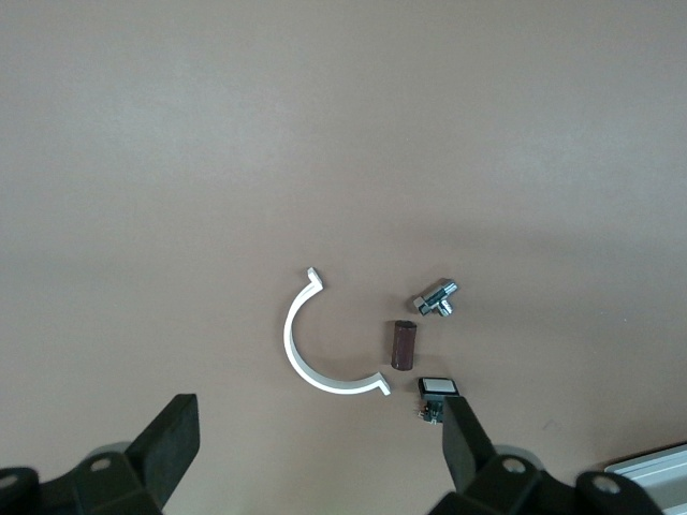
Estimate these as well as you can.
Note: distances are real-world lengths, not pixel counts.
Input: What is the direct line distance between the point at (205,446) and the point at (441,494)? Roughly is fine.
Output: 356 millimetres
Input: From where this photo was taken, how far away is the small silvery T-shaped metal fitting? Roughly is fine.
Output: 539 millimetres
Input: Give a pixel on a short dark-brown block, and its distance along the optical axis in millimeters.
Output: (402,346), 543 millimetres
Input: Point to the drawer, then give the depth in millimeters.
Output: no drawer in view
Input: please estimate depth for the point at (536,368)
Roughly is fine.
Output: 581 millimetres
